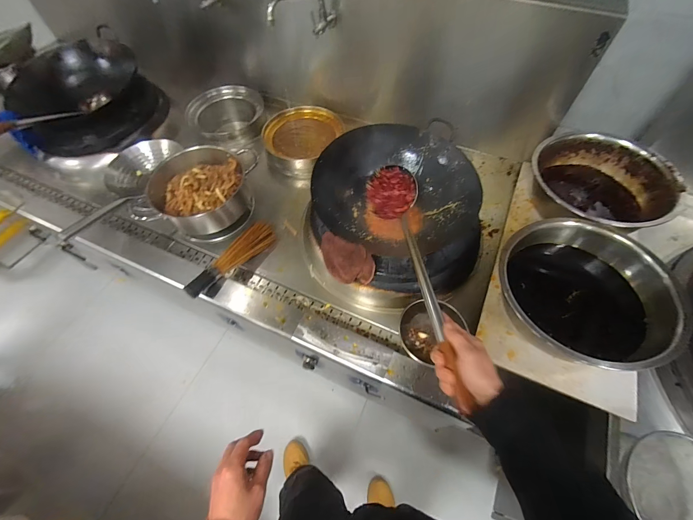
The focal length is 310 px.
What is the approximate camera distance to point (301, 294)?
35.35 inches

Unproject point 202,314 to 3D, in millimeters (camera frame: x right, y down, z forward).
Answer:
(-728, 274, 1570)

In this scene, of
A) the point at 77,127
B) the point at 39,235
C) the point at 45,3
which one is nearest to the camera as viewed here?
the point at 77,127

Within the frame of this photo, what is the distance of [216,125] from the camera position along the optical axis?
1305 millimetres

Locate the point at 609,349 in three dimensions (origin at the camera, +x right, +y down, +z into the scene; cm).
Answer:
(63.5, 21.5, 75.2)

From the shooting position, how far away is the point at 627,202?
927 millimetres

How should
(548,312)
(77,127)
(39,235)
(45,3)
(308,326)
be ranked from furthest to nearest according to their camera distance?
1. (45,3)
2. (39,235)
3. (77,127)
4. (548,312)
5. (308,326)

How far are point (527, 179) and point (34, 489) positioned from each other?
2.200m

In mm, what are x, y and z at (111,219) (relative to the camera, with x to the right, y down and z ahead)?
(-762, -131, 1008)

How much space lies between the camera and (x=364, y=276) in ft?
2.571

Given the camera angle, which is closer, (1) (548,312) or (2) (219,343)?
(1) (548,312)

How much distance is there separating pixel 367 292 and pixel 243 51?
1218 mm

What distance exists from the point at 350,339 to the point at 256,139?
0.900 meters

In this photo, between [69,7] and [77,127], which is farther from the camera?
[69,7]

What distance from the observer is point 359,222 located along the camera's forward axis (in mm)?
905

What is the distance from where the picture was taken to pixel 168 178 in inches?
38.16

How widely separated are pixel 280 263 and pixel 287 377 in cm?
81.2

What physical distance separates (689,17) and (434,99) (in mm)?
1012

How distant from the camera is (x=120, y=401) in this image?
151.5cm

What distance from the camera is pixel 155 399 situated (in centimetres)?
149.6

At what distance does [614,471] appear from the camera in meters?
0.606

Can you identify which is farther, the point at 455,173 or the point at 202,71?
the point at 202,71

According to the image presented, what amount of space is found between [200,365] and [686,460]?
5.456 feet
